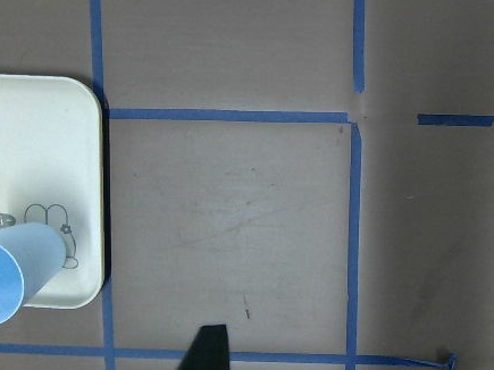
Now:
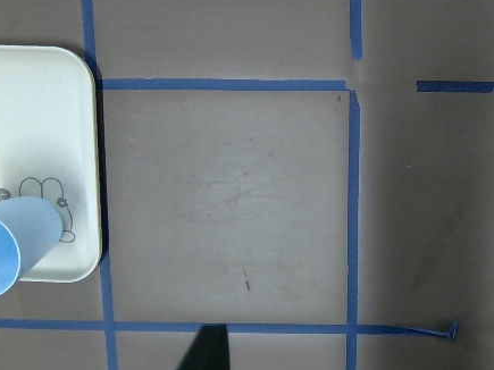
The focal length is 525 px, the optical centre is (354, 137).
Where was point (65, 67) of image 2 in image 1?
[73, 97]
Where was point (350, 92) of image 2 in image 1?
[352, 124]
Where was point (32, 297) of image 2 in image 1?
[33, 323]
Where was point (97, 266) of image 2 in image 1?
[98, 292]
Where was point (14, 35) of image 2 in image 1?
[24, 65]
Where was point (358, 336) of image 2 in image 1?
[357, 366]
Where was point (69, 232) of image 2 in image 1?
[72, 258]
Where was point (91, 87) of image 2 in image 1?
[98, 117]
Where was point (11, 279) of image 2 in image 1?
[15, 305]
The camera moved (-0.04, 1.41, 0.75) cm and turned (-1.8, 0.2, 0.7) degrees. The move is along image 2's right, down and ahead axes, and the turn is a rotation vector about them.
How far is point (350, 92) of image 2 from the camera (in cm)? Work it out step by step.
Match in image 1: (352, 124)
Lens distortion: small
With the camera's turn undone = (352, 124) rotated by (1.8, -0.2, -0.7) degrees = (350, 108)
Disparity in y = 108 - 92 = 16 px
Pixels from centre = 108 - 137 = -29 px
Depth = (focal length * move down - pixels from centre * move ahead) / disparity = (525 * 1.41 - (-29) * 0.75) / 16 = (740.25 - (-21.75)) / 16 = 762 / 16 = 47.6 cm
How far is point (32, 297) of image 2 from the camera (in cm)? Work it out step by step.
Match in image 1: (33, 323)
Lens distortion: small
With the camera's turn undone = (33, 323) rotated by (1.8, -0.2, -0.7) degrees = (36, 309)
Disparity in y = 309 - 297 = 12 px
Pixels from centre = 309 - 137 = 172 px
Depth = (focal length * move down - pixels from centre * move ahead) / disparity = (525 * 1.41 - 172 * 0.75) / 12 = (740.25 - 129) / 12 = 611.25 / 12 = 50.9 cm
